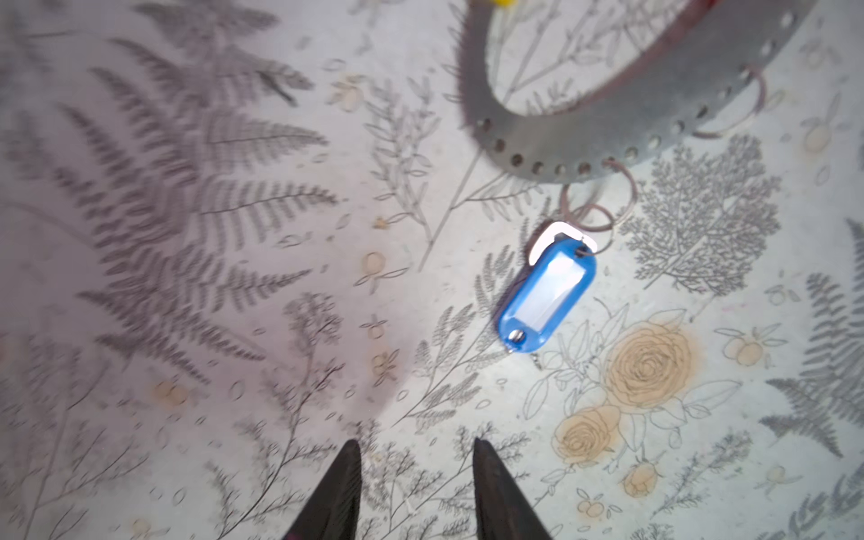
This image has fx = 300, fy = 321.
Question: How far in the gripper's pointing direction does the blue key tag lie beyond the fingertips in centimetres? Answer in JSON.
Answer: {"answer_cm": 4.6}

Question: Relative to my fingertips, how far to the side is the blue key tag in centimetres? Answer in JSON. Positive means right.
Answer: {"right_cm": 5.8}

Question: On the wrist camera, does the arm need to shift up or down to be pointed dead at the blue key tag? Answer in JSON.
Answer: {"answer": "up"}

